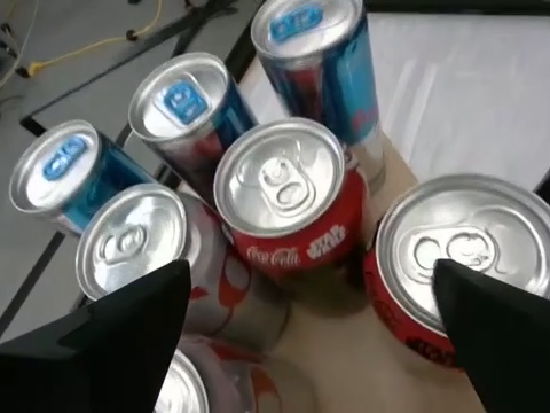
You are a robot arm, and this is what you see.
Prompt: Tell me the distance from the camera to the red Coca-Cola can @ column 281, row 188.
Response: 5.4 inches

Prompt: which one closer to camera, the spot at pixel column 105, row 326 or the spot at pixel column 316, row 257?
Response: The spot at pixel column 105, row 326

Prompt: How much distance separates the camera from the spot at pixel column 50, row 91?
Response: 87.0 inches

